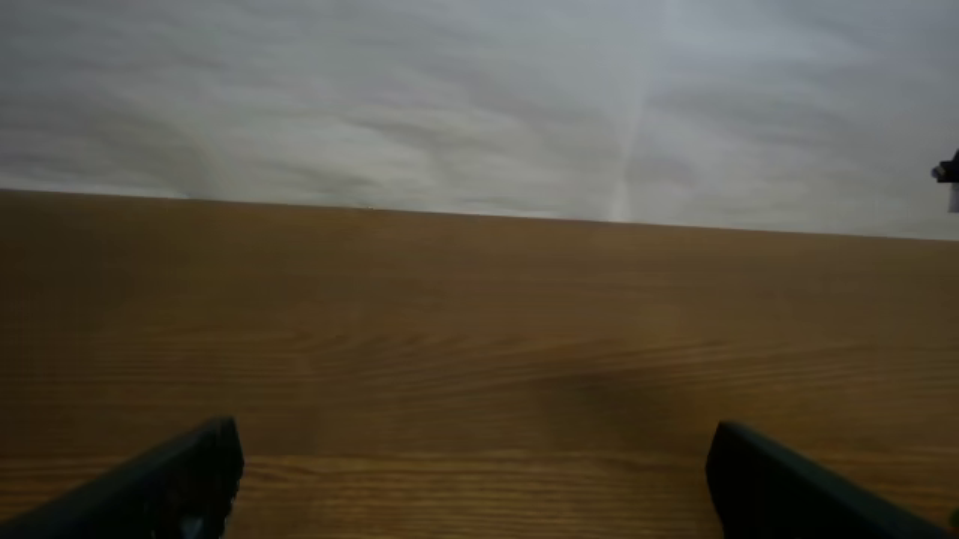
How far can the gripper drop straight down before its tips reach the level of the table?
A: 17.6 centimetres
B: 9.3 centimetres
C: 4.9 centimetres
A

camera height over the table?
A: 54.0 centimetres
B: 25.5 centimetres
B

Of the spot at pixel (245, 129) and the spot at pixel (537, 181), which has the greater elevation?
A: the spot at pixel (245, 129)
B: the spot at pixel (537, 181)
A

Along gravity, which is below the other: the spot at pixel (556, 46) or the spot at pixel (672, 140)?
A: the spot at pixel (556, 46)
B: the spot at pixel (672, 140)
B

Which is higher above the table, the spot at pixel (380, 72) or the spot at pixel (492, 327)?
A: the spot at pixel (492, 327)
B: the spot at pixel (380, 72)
B

